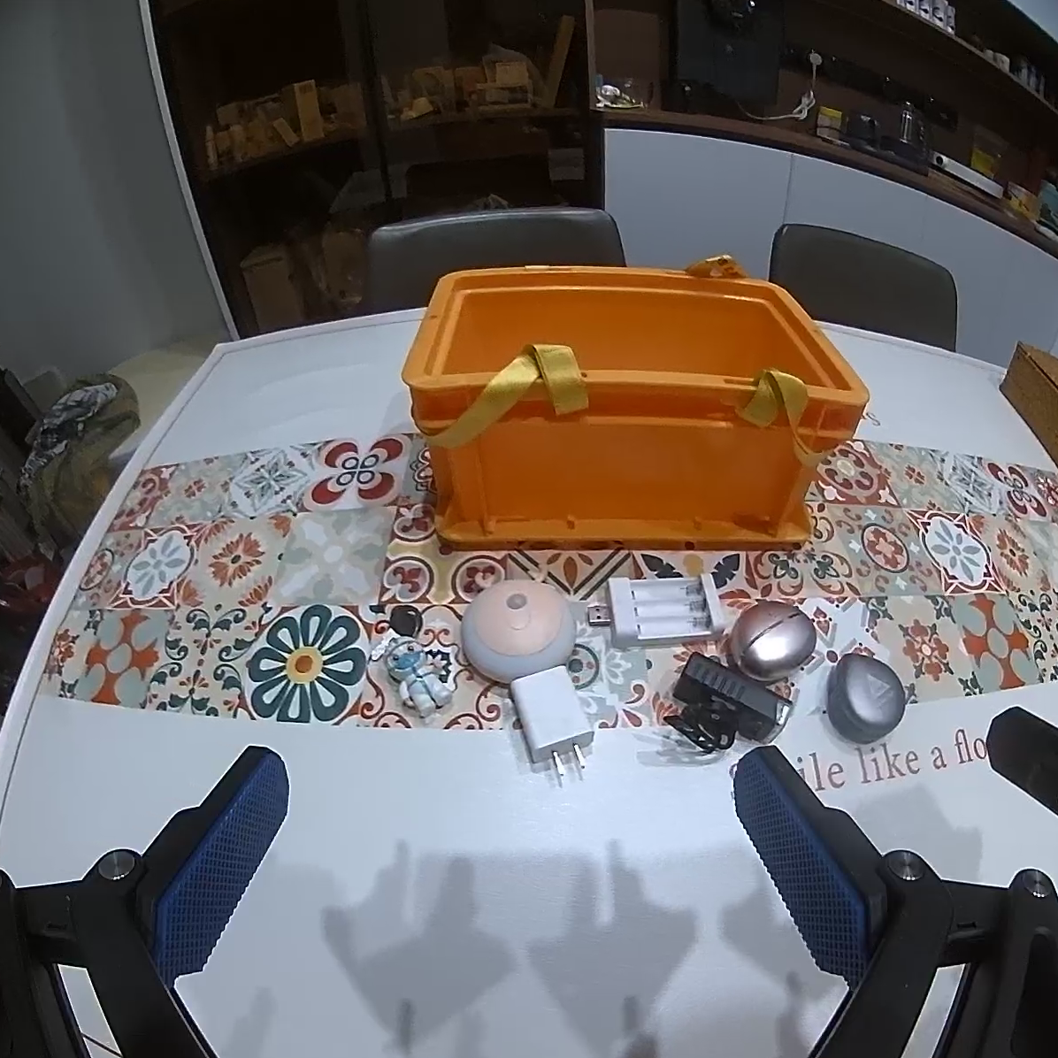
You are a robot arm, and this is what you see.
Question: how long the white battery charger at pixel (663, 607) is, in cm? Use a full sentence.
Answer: From one end to the other, the white battery charger at pixel (663, 607) is roughly 8.9 cm.

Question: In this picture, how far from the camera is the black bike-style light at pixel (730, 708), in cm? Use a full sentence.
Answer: The black bike-style light at pixel (730, 708) lies at roughly 29.4 cm from the camera.

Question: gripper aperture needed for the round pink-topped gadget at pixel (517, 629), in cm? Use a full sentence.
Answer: Side to side, the width of the round pink-topped gadget at pixel (517, 629) is about 7.0 cm.

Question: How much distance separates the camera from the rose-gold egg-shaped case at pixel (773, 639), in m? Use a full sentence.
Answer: The rose-gold egg-shaped case at pixel (773, 639) lies at roughly 0.313 m from the camera.

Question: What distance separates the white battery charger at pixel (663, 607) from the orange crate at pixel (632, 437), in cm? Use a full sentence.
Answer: A string stretched from the white battery charger at pixel (663, 607) to the orange crate at pixel (632, 437) would measure 11.6 cm.

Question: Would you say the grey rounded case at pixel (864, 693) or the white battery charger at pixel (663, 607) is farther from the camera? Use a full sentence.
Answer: Between the grey rounded case at pixel (864, 693) and the white battery charger at pixel (663, 607), the object deeper in the scene is the white battery charger.

